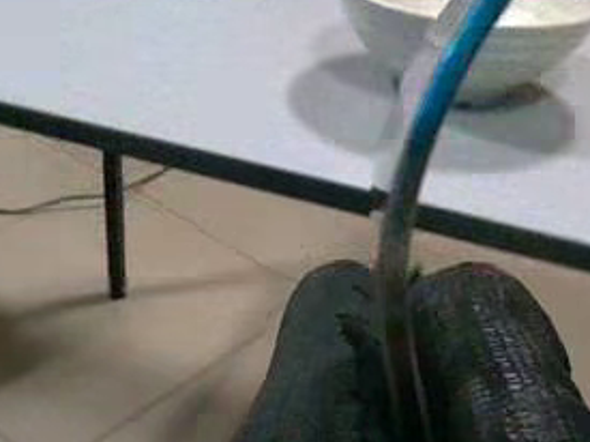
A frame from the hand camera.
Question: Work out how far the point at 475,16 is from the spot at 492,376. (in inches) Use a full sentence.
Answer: The segment joining the point at 475,16 and the spot at 492,376 has a length of 1.1 in.

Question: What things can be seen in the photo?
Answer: There is a white table with a dark edge, a pale bowl, a long curved object that is partly blue, two dark gripper fingers, a thin cable and a tiled floor.

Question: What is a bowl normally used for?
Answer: It is normally used for holding food or liquid.

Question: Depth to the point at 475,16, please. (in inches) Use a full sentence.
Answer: The camera sees the point at 475,16 at a depth of 2.6 in.

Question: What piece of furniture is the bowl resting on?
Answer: Table

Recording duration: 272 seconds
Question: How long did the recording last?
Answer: The recording lasted 272 seconds.

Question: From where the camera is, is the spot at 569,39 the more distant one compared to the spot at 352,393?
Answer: Yes

